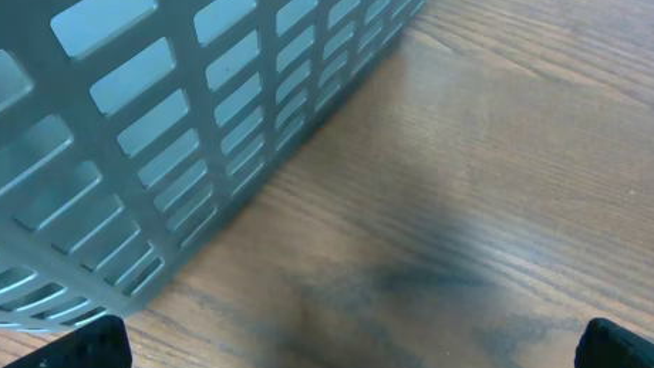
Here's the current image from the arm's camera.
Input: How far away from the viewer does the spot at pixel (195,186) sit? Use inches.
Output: 7.9 in
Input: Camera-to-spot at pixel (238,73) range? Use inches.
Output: 6.7 in
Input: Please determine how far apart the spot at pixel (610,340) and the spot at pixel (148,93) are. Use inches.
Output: 5.2 in
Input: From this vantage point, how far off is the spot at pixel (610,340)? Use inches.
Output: 3.2 in
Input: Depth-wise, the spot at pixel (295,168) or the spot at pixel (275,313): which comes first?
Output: The spot at pixel (275,313)
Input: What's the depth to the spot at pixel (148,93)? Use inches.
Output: 5.5 in
